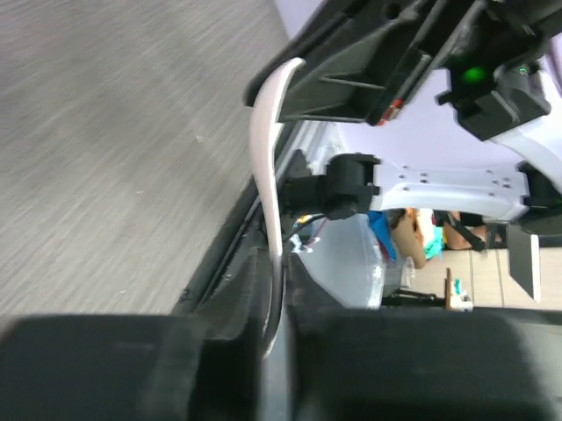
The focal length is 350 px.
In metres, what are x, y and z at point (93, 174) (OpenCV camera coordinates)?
(-0.160, -0.033, 0.290)

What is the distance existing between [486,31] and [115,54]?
311 millimetres

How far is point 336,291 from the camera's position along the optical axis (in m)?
0.726

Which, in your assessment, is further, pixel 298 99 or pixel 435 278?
pixel 435 278

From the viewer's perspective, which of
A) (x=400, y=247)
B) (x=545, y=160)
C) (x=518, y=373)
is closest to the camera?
(x=518, y=373)

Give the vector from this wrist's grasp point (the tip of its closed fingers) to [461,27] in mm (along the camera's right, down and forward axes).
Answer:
(99, -117, 33)

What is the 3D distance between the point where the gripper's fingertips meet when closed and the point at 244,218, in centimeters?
32.7

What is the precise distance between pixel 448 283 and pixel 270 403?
3114 millimetres

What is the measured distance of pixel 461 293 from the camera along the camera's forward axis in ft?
10.114

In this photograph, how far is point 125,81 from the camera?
1.064 ft

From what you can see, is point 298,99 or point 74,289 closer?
point 298,99

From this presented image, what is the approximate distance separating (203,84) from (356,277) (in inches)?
23.61

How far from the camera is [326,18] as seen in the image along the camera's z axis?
6.97 inches

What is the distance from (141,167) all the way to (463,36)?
0.288 metres

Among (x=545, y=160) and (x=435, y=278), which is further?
(x=435, y=278)

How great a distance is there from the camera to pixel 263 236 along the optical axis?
19.72 inches

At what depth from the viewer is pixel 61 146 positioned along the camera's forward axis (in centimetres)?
26.9

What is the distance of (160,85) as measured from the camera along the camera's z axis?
36.1 cm

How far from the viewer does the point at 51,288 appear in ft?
0.834

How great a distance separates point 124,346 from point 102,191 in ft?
0.987

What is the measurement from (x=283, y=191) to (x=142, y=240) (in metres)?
0.263

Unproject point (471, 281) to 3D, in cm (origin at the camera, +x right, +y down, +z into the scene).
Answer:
(189.7, 69.0, 343.1)

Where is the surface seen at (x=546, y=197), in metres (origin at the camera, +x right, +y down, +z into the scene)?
(0.328, -0.018, 0.423)

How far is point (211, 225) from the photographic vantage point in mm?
412

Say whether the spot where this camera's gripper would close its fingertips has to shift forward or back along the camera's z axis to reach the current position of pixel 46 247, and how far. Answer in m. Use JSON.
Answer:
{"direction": "forward", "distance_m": 0.105}

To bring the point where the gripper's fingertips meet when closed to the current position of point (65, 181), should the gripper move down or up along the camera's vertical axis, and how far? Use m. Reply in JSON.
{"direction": "up", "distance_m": 0.042}

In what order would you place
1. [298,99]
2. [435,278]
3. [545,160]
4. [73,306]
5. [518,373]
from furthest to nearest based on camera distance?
[435,278], [545,160], [73,306], [298,99], [518,373]
